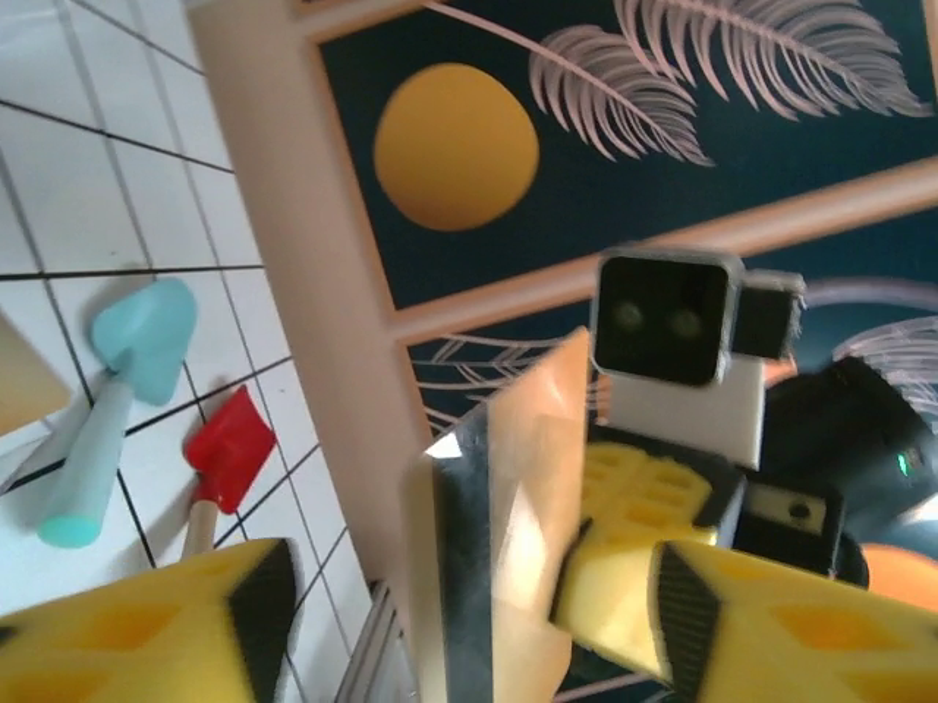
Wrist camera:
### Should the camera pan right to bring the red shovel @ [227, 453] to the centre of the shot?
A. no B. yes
A

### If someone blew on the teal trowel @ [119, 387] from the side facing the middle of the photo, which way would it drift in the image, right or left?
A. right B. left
B

